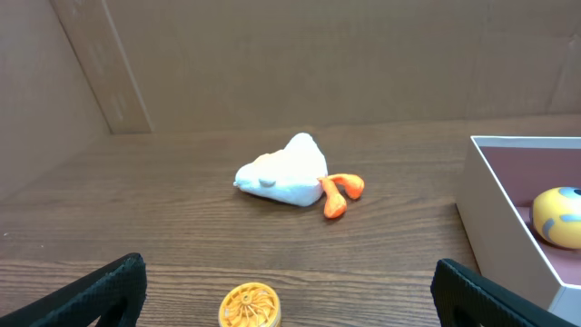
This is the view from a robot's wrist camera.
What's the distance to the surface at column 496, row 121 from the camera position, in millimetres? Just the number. 548
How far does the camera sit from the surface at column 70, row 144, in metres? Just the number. 0.597
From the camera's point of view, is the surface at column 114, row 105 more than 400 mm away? yes
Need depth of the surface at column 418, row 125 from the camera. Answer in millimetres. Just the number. 563
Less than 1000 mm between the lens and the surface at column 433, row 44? yes
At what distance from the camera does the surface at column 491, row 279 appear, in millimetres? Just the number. 247
